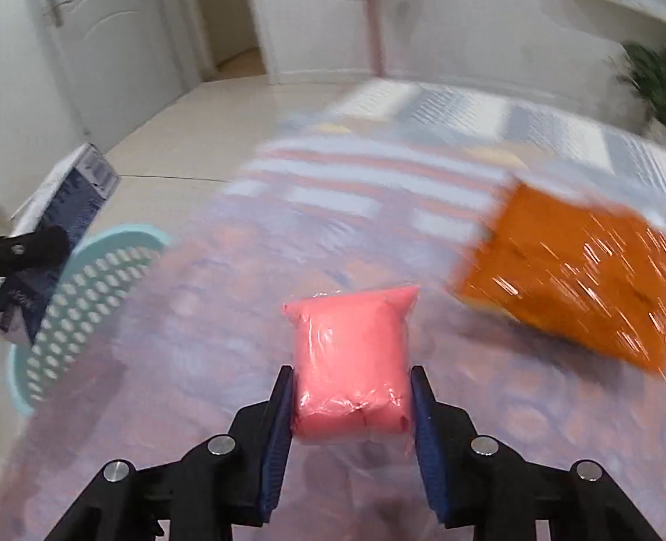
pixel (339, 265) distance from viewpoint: 0.2 m
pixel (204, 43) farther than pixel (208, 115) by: 0.5 m
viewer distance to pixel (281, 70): 1.7 m
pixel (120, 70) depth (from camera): 1.6 m
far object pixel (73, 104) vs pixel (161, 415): Pixel (73, 104)
